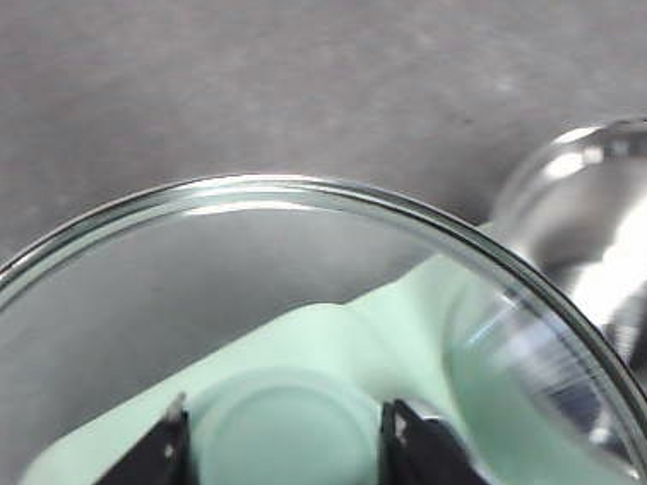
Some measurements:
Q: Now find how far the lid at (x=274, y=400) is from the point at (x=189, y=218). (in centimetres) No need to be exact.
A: 7 cm
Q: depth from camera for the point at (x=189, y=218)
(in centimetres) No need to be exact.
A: 17 cm
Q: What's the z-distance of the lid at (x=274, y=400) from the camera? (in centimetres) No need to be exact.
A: 11 cm
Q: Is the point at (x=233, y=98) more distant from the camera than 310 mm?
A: Yep
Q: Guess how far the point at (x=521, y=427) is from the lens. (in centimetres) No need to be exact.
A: 23 cm
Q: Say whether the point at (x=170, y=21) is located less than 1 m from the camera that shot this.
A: Yep
